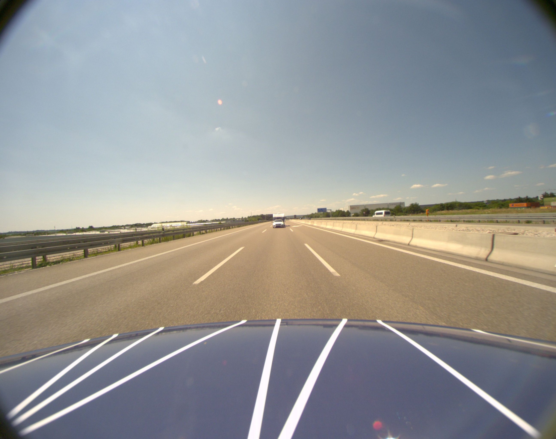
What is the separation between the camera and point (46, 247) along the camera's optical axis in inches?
315

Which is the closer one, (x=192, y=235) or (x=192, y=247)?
(x=192, y=247)

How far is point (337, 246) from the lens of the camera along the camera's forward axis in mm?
10682

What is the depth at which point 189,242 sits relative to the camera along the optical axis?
15188 mm

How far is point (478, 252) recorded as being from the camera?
6.26 metres

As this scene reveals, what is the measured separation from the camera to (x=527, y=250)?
5037 millimetres

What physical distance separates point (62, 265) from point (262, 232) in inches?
646

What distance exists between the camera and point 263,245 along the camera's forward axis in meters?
11.9

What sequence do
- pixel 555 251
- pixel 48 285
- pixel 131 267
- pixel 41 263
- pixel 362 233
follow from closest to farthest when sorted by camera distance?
1. pixel 555 251
2. pixel 48 285
3. pixel 131 267
4. pixel 41 263
5. pixel 362 233

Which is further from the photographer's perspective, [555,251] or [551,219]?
[551,219]

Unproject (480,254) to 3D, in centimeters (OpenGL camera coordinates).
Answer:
(637, -103, -617)

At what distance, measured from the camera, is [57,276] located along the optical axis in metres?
6.50

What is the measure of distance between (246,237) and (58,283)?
12.6 metres

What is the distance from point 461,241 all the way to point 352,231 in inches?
401

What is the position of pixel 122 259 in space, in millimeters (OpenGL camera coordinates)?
(-7427, -1776, -9268)

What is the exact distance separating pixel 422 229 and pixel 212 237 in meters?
16.7

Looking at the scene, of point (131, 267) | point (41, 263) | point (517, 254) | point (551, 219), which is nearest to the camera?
point (517, 254)

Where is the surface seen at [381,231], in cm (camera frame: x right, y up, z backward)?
(647, -59, -1227)

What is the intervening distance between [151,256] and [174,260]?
2156mm

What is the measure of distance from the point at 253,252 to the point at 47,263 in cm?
975

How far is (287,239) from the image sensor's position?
48.6 ft

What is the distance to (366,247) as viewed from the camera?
9.98 meters

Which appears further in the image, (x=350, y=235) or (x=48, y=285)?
(x=350, y=235)
